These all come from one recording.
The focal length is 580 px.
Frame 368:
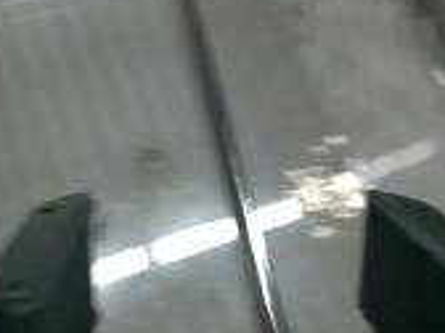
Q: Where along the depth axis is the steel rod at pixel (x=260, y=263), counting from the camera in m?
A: Close to 0.200 metres.
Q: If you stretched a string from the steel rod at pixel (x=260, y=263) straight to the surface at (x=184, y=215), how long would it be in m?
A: 0.031 metres
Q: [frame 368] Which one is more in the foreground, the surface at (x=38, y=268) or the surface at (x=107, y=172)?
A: The surface at (x=38, y=268) is the nearer one.
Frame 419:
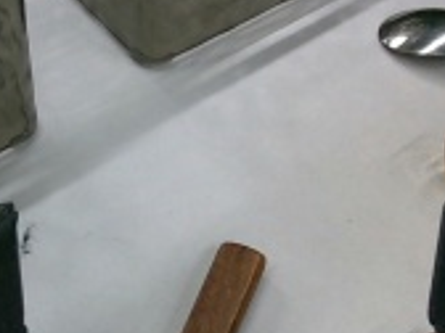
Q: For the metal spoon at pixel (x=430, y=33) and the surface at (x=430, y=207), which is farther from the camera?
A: My answer is the metal spoon at pixel (x=430, y=33).
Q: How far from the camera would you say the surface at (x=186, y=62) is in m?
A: The camera is 0.249 metres from the surface at (x=186, y=62).
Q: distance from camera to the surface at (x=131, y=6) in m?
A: 0.225 metres.
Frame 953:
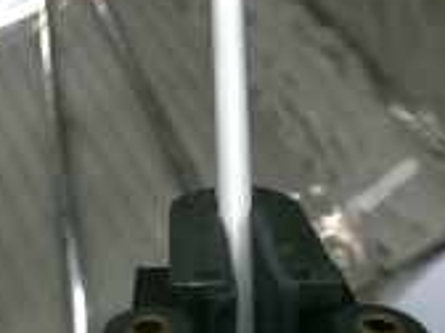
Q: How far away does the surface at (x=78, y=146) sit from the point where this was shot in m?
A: Its depth is about 0.236 metres.
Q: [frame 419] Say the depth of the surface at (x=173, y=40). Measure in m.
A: Estimated at 0.238 metres.
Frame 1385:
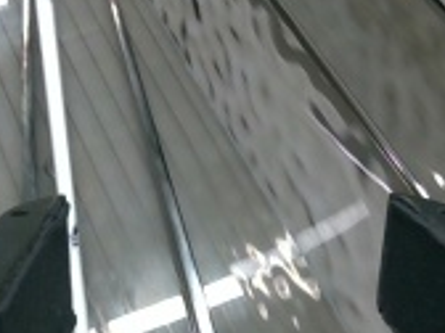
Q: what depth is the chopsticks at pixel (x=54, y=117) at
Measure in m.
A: Maybe 0.232 metres.
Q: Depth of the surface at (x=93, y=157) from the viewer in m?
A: Roughly 0.228 metres from the viewpoint.
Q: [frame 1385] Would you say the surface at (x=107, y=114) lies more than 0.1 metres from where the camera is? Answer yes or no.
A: yes
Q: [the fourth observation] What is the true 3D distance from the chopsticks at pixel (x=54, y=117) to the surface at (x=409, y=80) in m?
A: Somewhere around 0.138 metres.
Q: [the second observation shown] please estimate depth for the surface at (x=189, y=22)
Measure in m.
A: Somewhere near 0.236 metres.
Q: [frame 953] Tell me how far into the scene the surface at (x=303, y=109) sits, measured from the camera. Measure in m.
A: Somewhere near 0.246 metres.
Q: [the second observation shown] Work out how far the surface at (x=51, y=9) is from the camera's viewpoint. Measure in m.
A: That's 0.255 metres.
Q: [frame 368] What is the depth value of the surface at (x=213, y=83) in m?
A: 0.225 metres.
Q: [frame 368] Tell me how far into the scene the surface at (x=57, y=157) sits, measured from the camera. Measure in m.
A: 0.203 metres from the camera.
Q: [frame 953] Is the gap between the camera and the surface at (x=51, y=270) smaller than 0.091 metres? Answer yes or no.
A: no
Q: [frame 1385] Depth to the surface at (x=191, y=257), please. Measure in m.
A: It's about 0.213 metres away.
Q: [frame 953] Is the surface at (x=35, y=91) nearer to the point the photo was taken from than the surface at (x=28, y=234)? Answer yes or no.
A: no
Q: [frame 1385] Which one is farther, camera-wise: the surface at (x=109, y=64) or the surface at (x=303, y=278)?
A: The surface at (x=109, y=64), by depth.
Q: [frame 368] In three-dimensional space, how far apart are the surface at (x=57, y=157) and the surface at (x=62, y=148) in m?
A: ~0.004 metres
